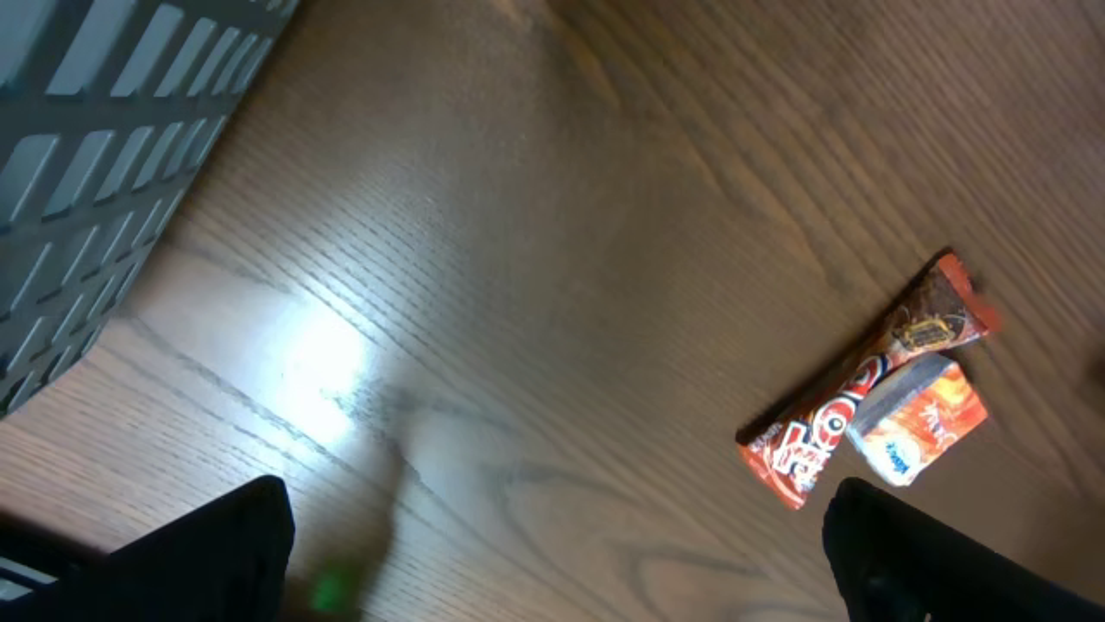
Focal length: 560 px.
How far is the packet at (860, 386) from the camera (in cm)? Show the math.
Actual span ≈ 17.1 cm
Opposite edges: (760, 478), (970, 286)
Span in the image = √((970 − 760)² + (478 − 286)²) = 285 px
Depth = focal length × actual span / span in the image = 560 × 17.1 / 285 = 33.6 cm
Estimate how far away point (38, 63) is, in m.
0.107
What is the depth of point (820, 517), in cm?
39.2
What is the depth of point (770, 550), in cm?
39.5
